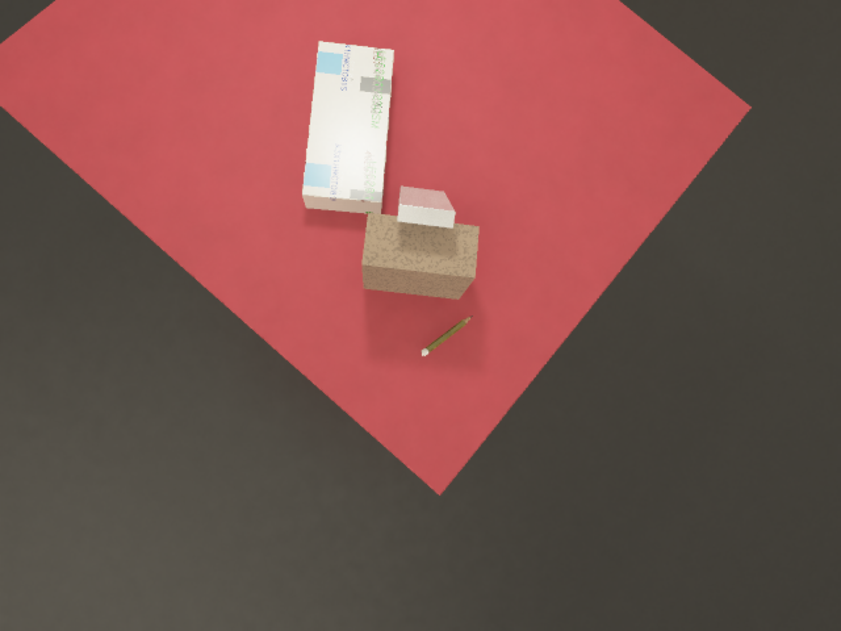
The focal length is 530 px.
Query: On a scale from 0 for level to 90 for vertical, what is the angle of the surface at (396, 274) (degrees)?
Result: 89
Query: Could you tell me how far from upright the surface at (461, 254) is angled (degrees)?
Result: 90
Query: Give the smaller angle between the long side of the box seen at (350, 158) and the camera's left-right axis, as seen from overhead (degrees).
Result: 86
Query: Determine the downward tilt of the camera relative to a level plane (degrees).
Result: 78
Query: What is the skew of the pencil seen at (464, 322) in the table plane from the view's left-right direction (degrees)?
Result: 38
